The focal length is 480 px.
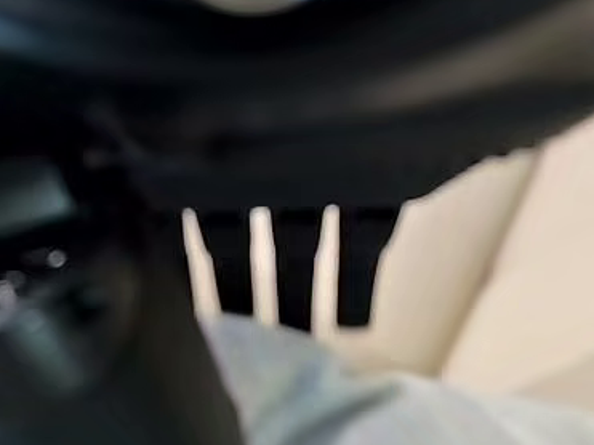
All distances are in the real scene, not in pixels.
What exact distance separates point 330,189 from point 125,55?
0.027m

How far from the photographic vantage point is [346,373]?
0.158m

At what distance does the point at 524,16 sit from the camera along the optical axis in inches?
1.83

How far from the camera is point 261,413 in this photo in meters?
0.140

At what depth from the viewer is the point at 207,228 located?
4.55 inches

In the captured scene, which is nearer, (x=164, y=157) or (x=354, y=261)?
(x=164, y=157)

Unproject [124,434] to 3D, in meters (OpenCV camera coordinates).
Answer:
(-0.023, 0.028, 0.059)

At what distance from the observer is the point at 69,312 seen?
0.053 metres

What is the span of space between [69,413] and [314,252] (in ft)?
0.252

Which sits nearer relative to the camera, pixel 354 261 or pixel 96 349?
pixel 96 349

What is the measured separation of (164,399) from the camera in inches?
2.47

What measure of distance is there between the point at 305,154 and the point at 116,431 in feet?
0.138

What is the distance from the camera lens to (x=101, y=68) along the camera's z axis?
46mm

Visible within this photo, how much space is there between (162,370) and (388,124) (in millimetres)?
42

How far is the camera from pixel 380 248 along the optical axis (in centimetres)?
11.8

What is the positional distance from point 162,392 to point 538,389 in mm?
294

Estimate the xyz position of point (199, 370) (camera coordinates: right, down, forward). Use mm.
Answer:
(-15, 23, 71)

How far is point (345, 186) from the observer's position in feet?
0.201

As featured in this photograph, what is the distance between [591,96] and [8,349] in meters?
0.068

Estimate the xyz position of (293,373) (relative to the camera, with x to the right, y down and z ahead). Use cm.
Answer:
(-0.1, 4.6, 14.3)

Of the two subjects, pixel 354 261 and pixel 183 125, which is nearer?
pixel 183 125
